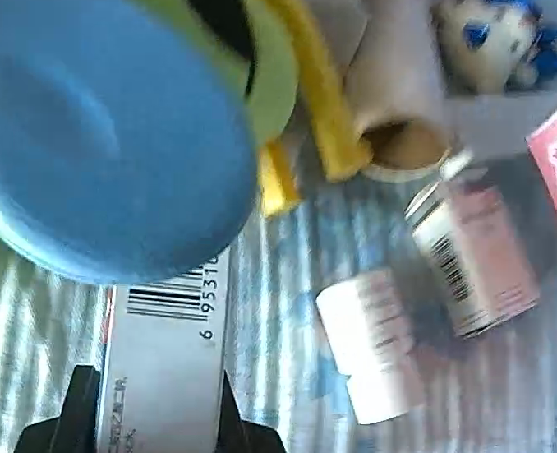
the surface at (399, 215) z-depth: 0.313 meters.
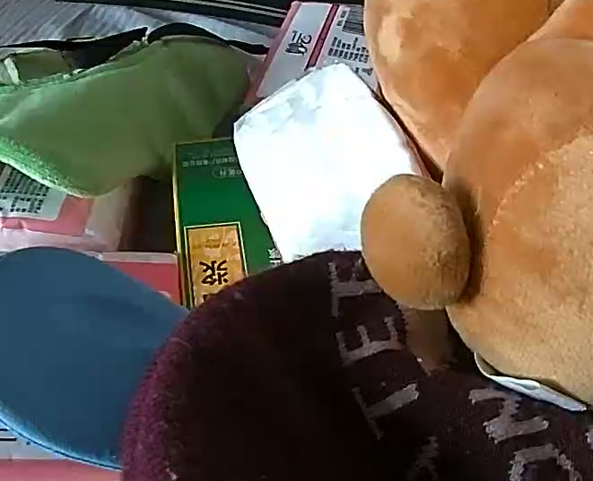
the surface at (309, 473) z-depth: 0.091 meters.
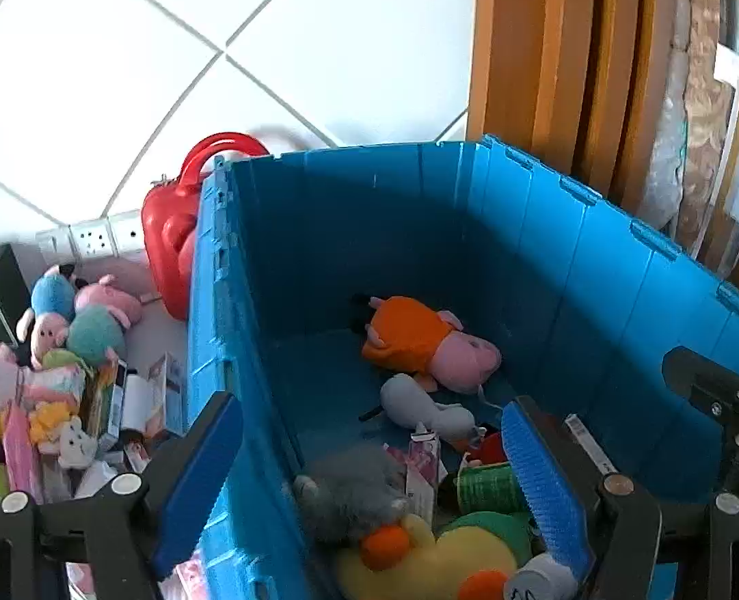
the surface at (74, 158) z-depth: 0.584 meters.
